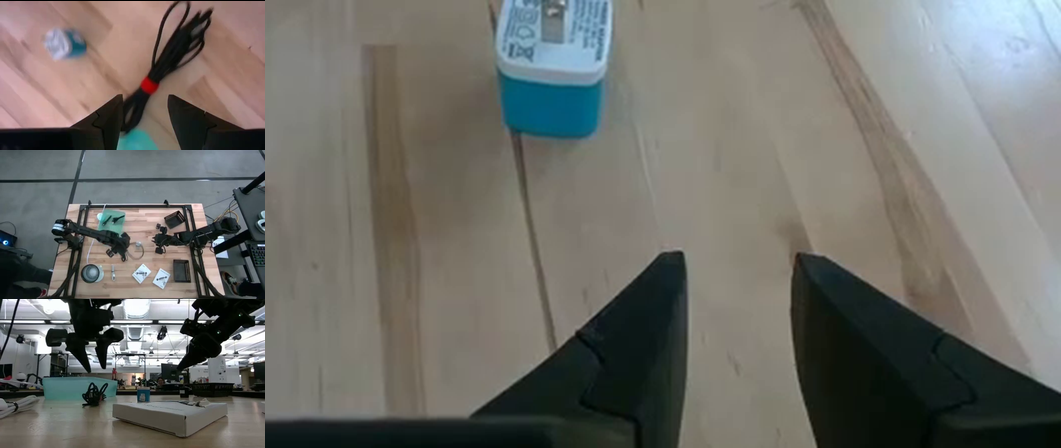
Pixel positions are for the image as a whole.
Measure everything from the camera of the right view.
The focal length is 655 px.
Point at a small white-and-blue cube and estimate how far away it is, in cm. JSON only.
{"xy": [553, 58], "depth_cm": 18.5}
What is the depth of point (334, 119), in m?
0.206
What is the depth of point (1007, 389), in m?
0.065
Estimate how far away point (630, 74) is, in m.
0.234
